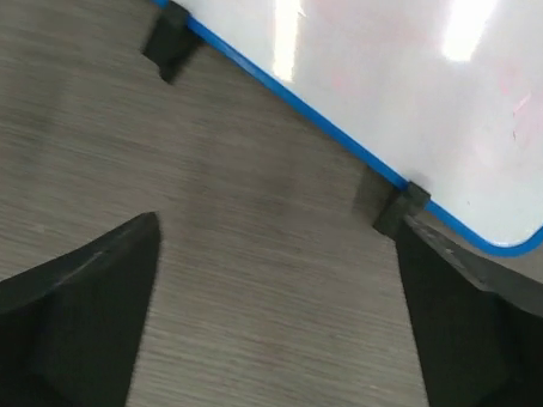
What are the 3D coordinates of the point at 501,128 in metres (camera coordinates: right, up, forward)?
(0.111, 0.036, 0.219)

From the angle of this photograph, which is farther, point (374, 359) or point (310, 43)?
point (374, 359)

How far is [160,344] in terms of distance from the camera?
10.53 inches

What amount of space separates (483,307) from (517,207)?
0.16m

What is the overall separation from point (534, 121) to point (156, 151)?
7.83 inches

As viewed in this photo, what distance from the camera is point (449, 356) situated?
108 millimetres

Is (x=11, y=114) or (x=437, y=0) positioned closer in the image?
(x=437, y=0)

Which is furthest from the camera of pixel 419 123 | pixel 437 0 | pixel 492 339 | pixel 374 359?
pixel 374 359

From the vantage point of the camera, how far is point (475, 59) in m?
0.21

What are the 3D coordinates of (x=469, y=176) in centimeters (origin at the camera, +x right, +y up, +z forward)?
(9.9, 1.4, 23.0)

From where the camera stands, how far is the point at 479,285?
0.09 meters

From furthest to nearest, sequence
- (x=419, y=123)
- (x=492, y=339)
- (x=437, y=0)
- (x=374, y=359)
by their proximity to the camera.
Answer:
(x=374, y=359)
(x=419, y=123)
(x=437, y=0)
(x=492, y=339)

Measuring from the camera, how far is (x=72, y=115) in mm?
271

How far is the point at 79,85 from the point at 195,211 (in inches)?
3.96

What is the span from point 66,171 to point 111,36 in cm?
8.4

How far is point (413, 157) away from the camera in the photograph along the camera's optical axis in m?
0.23

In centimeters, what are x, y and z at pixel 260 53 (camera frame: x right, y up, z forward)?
(-0.6, 7.8, 23.8)

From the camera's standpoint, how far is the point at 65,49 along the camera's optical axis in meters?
0.27

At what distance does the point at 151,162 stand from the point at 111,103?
0.137 feet

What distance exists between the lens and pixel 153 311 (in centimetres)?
26.8

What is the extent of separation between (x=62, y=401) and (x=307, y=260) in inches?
7.59

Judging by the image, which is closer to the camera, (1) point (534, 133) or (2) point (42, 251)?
(1) point (534, 133)

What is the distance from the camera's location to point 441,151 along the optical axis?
0.23m
